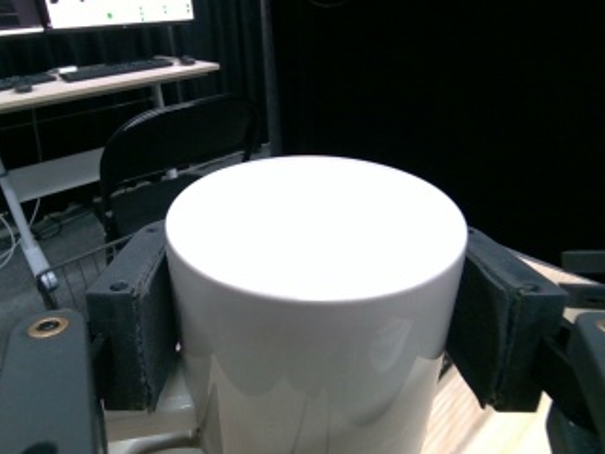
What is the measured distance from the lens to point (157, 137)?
91.8 cm

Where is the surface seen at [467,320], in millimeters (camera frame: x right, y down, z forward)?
(32, 18, 83)

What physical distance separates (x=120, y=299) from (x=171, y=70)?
174.5cm

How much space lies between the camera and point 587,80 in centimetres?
102.0

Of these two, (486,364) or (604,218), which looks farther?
(604,218)

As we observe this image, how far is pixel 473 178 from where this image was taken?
131.7 centimetres

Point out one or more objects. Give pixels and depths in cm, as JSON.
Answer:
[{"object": "white lid", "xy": [314, 222], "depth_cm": 7.1}]

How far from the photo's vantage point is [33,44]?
1.68 meters

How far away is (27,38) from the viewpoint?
1583 mm

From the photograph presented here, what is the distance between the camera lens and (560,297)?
70mm

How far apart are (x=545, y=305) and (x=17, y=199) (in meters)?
2.07

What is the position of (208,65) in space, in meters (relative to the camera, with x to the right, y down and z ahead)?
(-0.391, -0.673, 1.680)

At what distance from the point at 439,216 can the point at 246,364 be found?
0.04 meters

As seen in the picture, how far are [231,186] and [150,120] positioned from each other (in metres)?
0.87

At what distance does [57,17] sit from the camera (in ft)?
5.16

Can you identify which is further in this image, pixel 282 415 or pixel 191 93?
pixel 191 93

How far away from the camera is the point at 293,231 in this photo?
0.222 feet

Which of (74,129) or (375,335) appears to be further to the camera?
(74,129)
